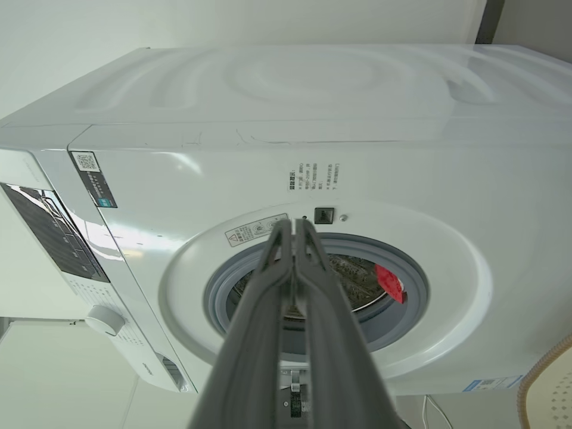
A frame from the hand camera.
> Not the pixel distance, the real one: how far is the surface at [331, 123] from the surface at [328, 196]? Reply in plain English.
The vector from the surface at [331, 123] to the surface at [328, 196] has a length of 3.0 in.
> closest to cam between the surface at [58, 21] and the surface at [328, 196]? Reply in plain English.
Of the surface at [58, 21] and the surface at [328, 196], the lower depth value goes to the surface at [328, 196].
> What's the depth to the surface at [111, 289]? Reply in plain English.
The surface at [111, 289] lies at roughly 16.2 in from the camera.
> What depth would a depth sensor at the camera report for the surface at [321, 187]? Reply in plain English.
Along the camera's viewing axis, the surface at [321, 187] is 11.4 in out.
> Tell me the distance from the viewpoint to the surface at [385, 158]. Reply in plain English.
In this image, the depth of the surface at [385, 158] is roughly 10.6 in.
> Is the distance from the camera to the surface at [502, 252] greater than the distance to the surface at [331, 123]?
Yes
